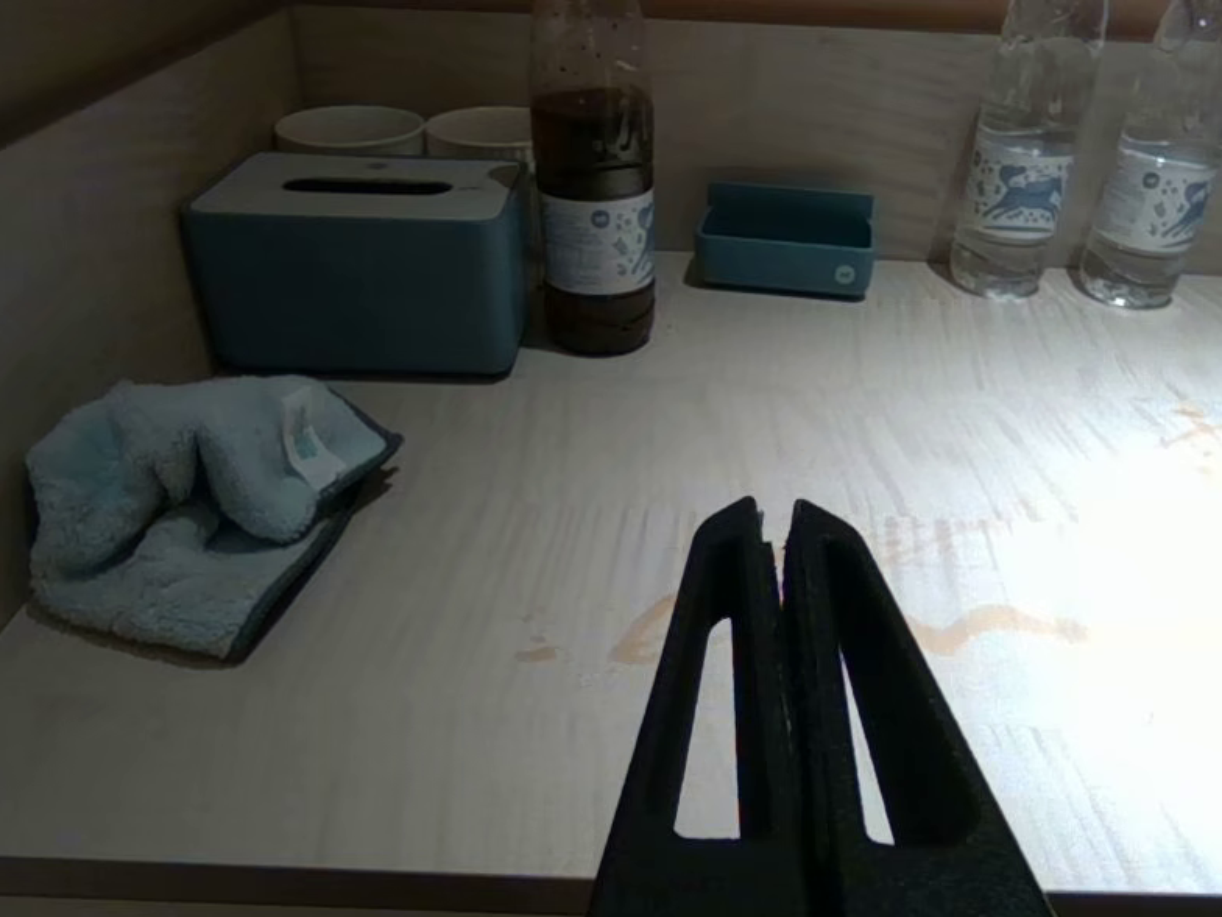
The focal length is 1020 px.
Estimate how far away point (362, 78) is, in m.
0.636
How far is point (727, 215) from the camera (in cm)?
67.1
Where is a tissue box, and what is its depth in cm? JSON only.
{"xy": [357, 267], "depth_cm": 50.3}
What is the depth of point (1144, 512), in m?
0.473
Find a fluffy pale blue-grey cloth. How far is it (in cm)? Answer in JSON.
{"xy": [190, 477], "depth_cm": 40.1}
